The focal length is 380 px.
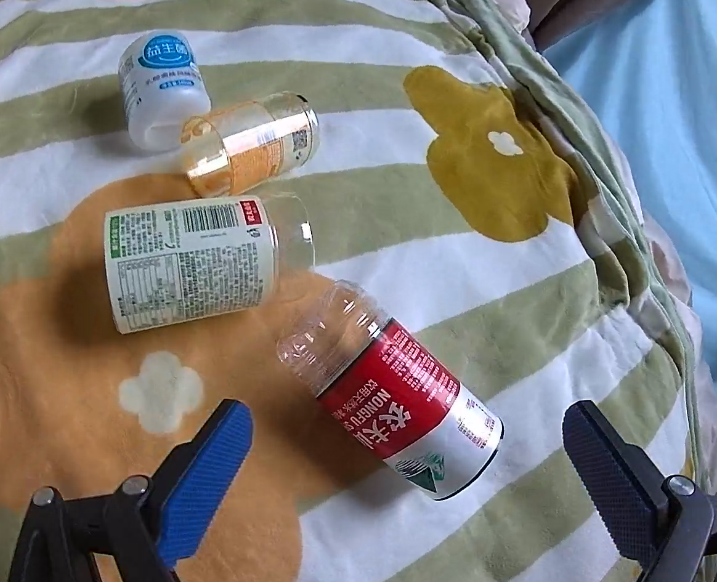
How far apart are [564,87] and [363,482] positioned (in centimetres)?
59.4

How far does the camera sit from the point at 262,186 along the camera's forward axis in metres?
0.26

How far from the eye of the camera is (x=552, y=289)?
0.33 m

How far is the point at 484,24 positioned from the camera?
0.48 m

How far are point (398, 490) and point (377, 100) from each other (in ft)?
1.10

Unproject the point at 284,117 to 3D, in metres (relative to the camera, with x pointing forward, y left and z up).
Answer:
(0.224, 0.050, 0.111)

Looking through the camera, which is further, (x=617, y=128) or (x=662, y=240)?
(x=617, y=128)

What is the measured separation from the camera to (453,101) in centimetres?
38.7

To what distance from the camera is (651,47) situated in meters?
0.56

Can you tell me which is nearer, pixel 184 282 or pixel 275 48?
pixel 184 282

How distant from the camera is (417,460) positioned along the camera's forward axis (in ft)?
0.59

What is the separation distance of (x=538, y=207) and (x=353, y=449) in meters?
0.31

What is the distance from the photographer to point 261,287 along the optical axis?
18.7cm

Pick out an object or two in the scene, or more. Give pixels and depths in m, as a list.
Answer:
- white cup (162, 85): 0.190 m
- red-labelled cup (398, 400): 0.178 m
- amber cup (252, 145): 0.209 m
- green-labelled cup (188, 263): 0.162 m

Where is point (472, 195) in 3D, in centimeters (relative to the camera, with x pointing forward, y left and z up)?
(34.1, -10.6, 9.1)

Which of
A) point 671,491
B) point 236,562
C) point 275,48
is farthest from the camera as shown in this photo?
point 275,48

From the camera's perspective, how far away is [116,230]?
0.15 metres

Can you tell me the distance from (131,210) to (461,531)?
0.28 m
